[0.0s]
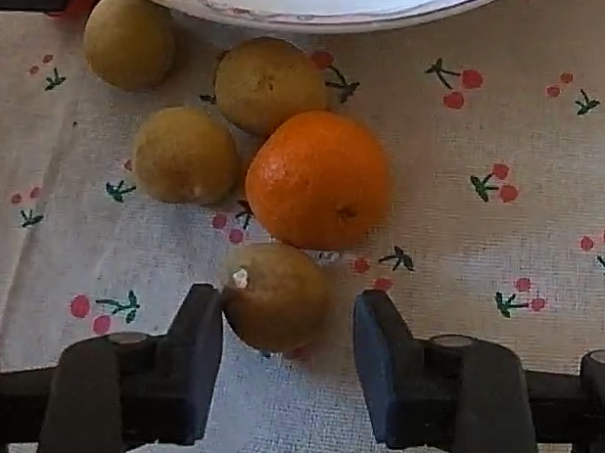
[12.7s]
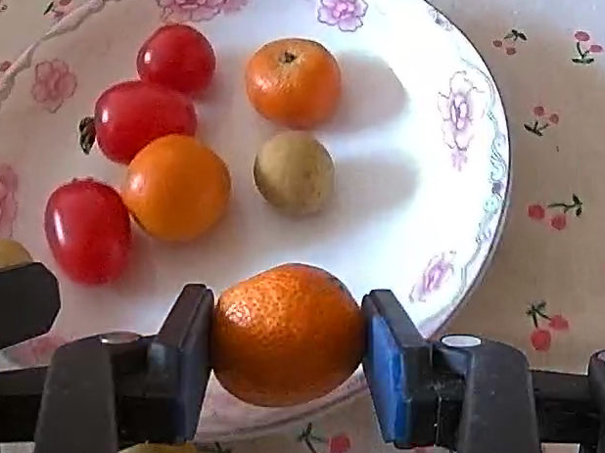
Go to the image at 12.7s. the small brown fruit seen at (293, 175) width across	2.6cm.
